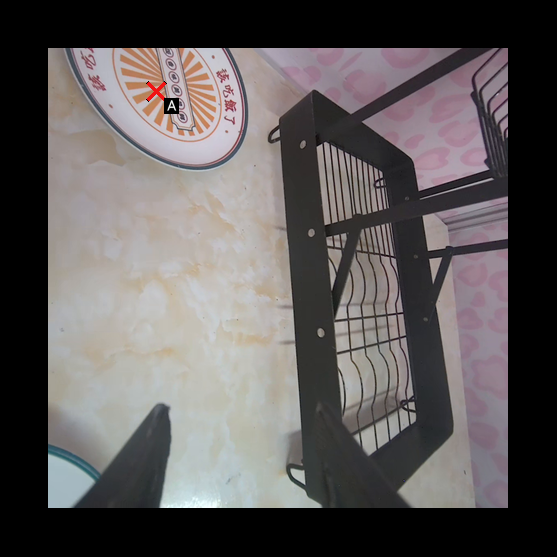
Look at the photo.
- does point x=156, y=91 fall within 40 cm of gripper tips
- yep
